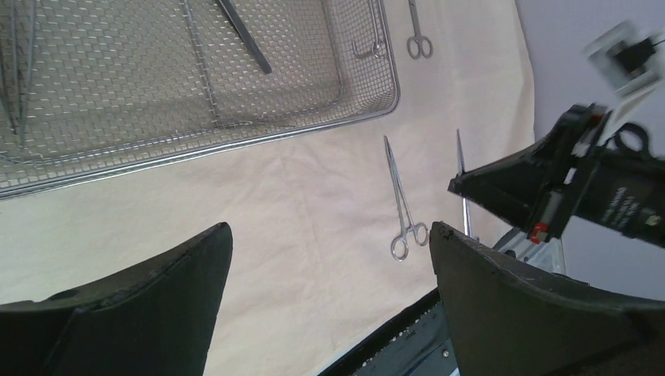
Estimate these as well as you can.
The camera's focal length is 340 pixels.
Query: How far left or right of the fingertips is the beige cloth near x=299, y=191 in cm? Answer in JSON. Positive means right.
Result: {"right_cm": -3.5}
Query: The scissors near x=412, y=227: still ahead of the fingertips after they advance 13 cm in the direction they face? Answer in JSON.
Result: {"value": true}
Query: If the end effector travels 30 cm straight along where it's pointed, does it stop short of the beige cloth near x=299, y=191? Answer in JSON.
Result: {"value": false}
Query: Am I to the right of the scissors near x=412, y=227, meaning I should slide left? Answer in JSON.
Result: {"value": false}
